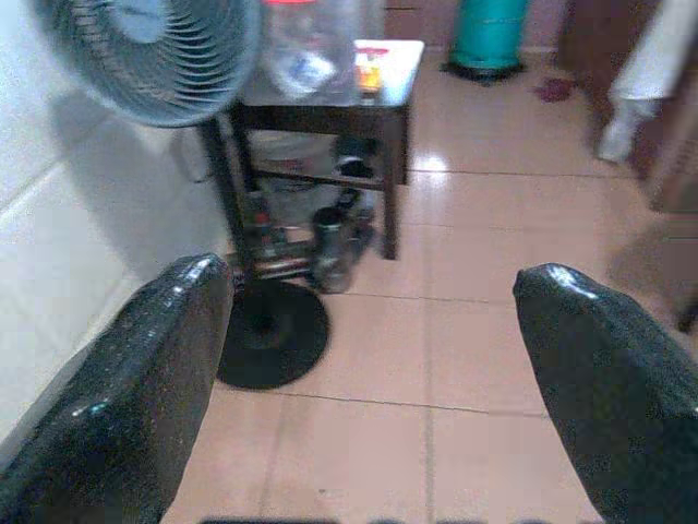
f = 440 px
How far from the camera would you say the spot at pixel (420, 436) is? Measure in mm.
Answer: Around 800 mm.
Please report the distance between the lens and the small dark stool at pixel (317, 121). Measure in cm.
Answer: Approximately 88.0 cm.
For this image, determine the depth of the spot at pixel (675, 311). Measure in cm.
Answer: Looks like 92.6 cm.
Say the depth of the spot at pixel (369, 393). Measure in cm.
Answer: Roughly 85.4 cm from the viewpoint.
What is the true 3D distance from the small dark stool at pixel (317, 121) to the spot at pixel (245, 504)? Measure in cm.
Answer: Somewhere around 70.9 cm.
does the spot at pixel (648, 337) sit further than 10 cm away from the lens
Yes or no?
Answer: no
